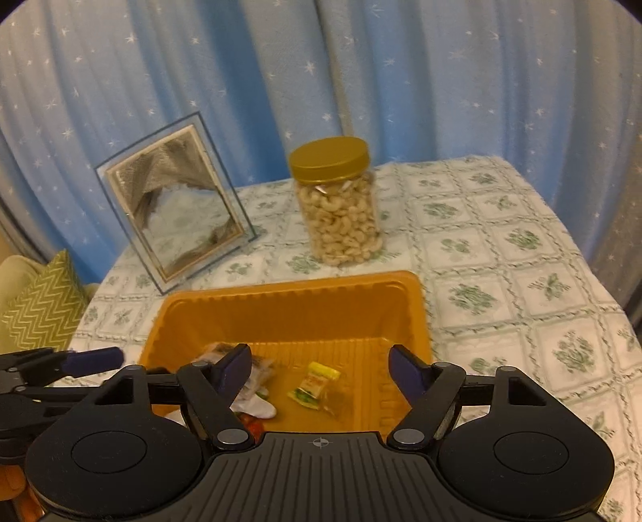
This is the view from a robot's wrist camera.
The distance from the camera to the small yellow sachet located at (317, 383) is 26 cm.
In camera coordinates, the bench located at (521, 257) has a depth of 31 cm.
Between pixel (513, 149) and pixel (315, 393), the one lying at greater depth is pixel (513, 149).
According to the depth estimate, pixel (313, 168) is 30 cm from the camera.
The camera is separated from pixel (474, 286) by 30 cm.
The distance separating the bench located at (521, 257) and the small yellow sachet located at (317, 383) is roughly 28 cm.
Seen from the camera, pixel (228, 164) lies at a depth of 62 cm.
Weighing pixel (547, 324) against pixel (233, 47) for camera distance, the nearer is pixel (547, 324).
